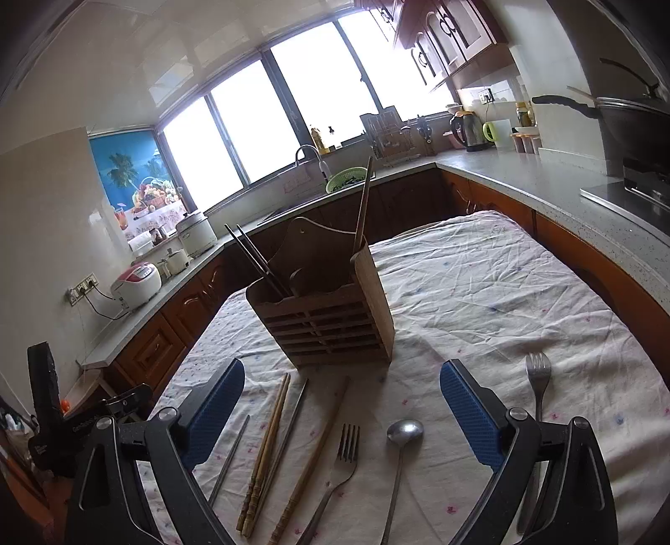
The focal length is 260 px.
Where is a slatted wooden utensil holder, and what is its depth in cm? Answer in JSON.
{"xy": [336, 318], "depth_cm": 28.4}
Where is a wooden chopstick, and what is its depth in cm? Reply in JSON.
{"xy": [301, 485], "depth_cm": 19.2}
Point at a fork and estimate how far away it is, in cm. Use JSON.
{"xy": [343, 470], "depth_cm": 19.9}
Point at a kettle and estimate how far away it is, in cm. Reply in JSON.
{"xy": [466, 125], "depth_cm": 110.2}
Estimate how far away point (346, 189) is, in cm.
136.1
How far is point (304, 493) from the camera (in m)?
0.186
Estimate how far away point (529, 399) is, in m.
0.175
